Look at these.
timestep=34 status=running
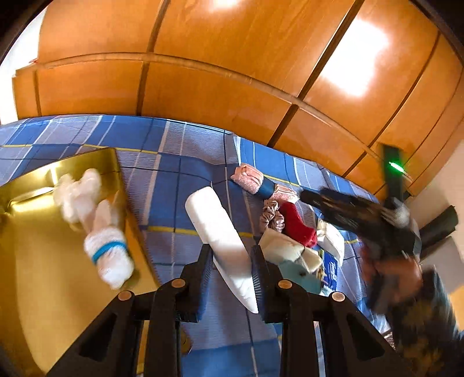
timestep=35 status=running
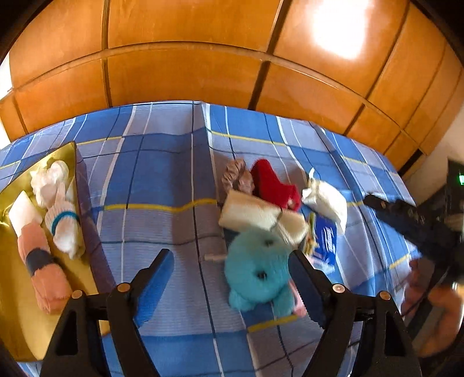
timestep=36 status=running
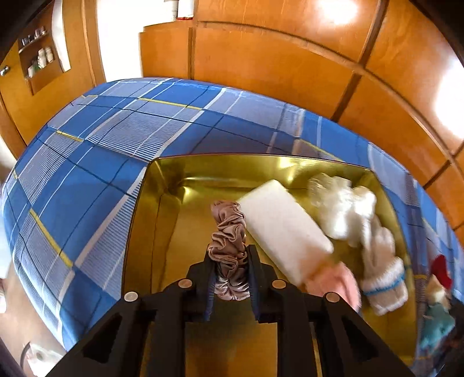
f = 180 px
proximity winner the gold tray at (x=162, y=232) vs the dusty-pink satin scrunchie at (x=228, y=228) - the dusty-pink satin scrunchie
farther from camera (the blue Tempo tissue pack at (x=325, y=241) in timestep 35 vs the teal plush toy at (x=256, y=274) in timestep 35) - the blue Tempo tissue pack
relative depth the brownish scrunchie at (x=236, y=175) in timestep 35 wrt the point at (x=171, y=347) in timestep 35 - 97mm
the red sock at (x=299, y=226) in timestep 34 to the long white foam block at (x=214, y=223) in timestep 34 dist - 188mm
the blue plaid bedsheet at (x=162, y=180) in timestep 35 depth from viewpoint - 237mm
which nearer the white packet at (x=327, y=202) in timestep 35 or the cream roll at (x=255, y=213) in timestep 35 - the cream roll
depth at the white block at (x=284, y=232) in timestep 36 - 154mm
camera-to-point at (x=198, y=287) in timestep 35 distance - 169mm
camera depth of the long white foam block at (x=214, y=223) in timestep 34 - 125mm
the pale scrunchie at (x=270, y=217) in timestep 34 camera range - 263mm
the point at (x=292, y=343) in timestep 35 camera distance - 144mm
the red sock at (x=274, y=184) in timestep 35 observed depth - 220mm
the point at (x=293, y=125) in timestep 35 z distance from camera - 404mm
